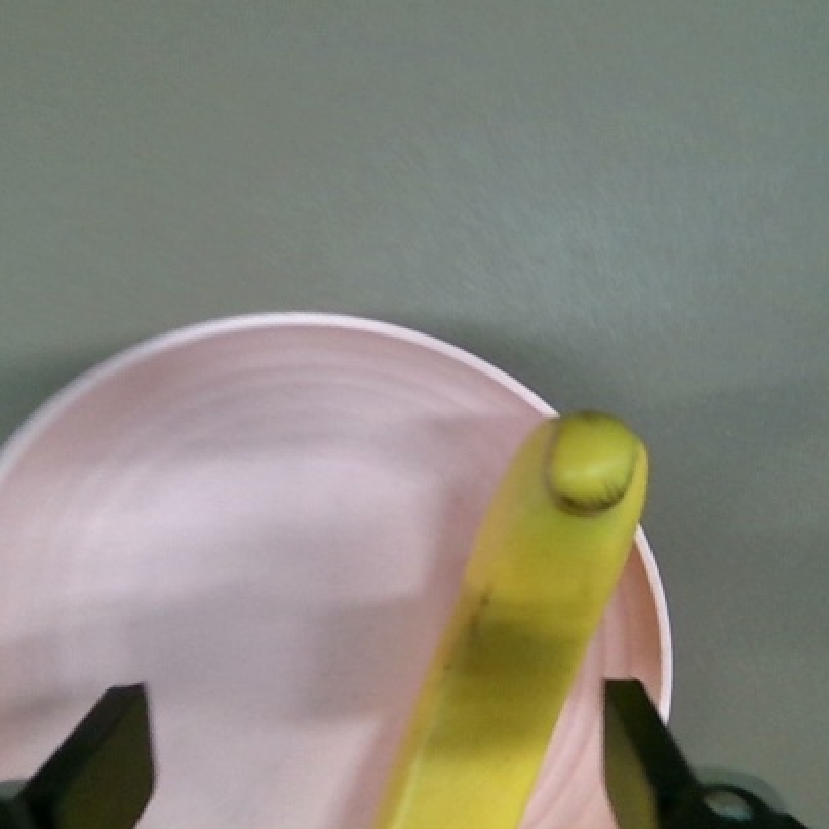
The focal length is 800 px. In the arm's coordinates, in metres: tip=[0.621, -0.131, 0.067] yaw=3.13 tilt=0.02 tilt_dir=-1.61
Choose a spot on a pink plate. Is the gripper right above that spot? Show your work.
Pink plate: at (232, 520)
Going straight down, the gripper lands at: (392, 604)
Gap right in the image ≈ -0.045 m
Gap up in the image ≈ 0.025 m
Image right, in the arm's axes = (cos(yaw), sin(yaw)) = (cos(3.13), sin(3.13)) = (-1.000, 0.012)
Image up, in the arm's axes = (-sin(yaw), cos(yaw)) = (-0.012, -1.000)
Move = gap right × image right + gap up × image up = -0.045 × (-1.000, 0.012) + 0.025 × (-0.012, -1.000) = (0.045, -0.026) m
Target = tip + move = (0.621, -0.131) + (0.045, -0.026) = (0.666, -0.157) m
Distance to move = √(0.045² + (-0.026)²) = 0.052 m
Lined up (within 0.02 m)? 0.052 ≥ 0.02, so no
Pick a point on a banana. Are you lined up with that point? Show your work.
Banana: at (553, 546)
Going straight down, the gripper lands at: (392, 604)
Gap right in the image ≈ 0.038 m
Gap up in the image ≈ 0.031 m
Image right, in the arm's axes = (cos(yaw), sin(yaw)) = (cos(3.13), sin(3.13)) = (-1.000, 0.012)
Image up, in the arm's axes = (-sin(yaw), cos(yaw)) = (-0.012, -1.000)
Move = gap right × image right + gap up × image up = 0.038 × (-1.000, 0.012) + 0.031 × (-0.012, -1.000) = (-0.038, -0.031) m
Target = tip + move = (0.621, -0.131) + (-0.038, -0.031) = (0.583, -0.162) m
Distance to move = √((-0.038)² + (-0.031)²) = 0.049 m
Lined up (within 0.02 m)? 0.049 ≥ 0.02, so no
